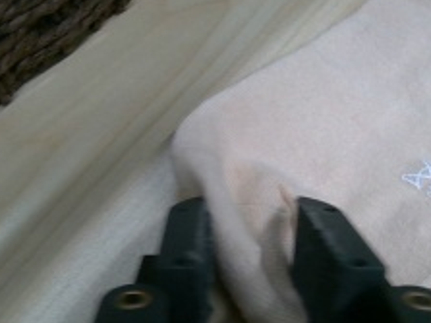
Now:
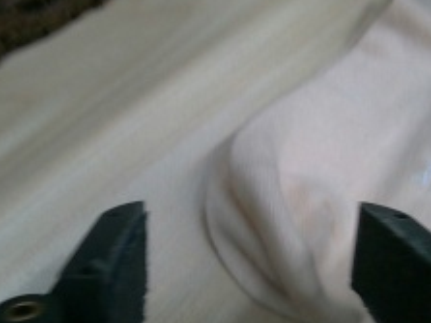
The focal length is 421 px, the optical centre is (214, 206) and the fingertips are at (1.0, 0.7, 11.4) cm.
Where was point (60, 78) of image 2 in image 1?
[84, 106]
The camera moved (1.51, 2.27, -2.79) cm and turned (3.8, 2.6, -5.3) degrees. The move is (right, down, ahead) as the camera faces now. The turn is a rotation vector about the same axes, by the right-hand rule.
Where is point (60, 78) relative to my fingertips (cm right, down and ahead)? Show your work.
Match in image 1: (84, 106)
Lens distortion: small
With the camera's turn undone = (84, 106) rotated by (-3.8, -2.6, 5.3) degrees = (73, 121)
Shift in y = 121 - 78 = 43 px
Pixels from centre = 121 - 206 = -85 px
Depth = (focal length * move down - pixels from centre * move ahead) / shift = (421 * 2.27 - (-85) * (-2.79)) / 43 = (955.67 - 237.15) / 43 = 718.52 / 43 = 16.7 cm
Right of the camera = (x - centre x) * depth / focal length = (60 - 214) * 16.7 / 421 = -6.1 cm
Down from the camera = (y - centre y) * depth / focal length = (78 - 206) * 16.7 / 421 = -5.1 cm
From the fingertips = (right, down, depth) - fingertips = (-6.1, -5.1, 16.7) - (1.0, 0.7, 11.4) = (-7.1, -5.8, 5.3) cm
If I closed now, would that point be between the fingertips? no
